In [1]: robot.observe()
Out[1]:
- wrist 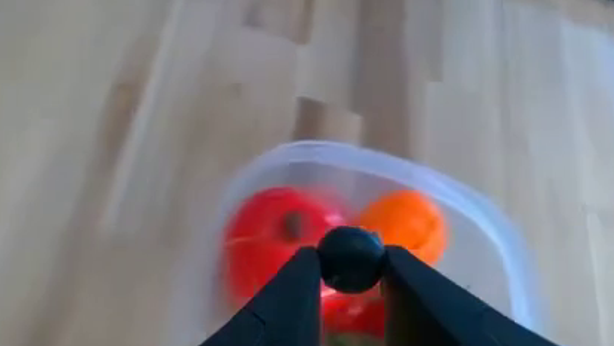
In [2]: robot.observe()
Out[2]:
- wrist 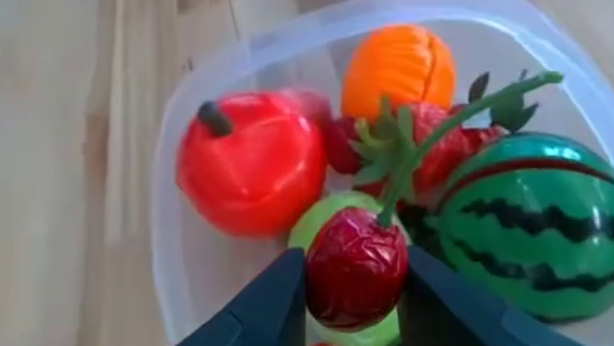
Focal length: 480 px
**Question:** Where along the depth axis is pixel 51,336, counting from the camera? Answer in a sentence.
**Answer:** The z-distance from the camera to pixel 51,336 is 216 mm.

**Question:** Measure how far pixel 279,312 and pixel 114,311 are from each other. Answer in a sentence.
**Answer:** As the crow flies, pixel 279,312 to pixel 114,311 is 170 mm.

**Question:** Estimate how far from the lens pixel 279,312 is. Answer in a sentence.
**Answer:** Pixel 279,312 appears at a camera distance of 73 mm.

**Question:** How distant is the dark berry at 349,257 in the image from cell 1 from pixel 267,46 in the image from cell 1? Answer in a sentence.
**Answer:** In the real scene, pixel 267,46 in the image from cell 1 and the dark berry at 349,257 in the image from cell 1 are separated by 230 mm, point to point.

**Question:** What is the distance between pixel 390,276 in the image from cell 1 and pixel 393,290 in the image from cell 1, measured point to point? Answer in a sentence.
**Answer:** The direct distance between pixel 390,276 in the image from cell 1 and pixel 393,290 in the image from cell 1 works out to 3 mm.

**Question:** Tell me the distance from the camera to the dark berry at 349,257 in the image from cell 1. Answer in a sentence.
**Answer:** The dark berry at 349,257 in the image from cell 1 sits 104 mm from the camera.

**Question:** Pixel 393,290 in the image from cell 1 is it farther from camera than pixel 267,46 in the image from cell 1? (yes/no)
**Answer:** No

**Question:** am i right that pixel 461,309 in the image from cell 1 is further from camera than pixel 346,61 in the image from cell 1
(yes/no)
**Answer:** No

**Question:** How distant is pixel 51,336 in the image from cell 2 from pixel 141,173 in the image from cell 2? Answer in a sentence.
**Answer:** Going straight from pixel 141,173 in the image from cell 2 to pixel 51,336 in the image from cell 2 covers 88 mm.

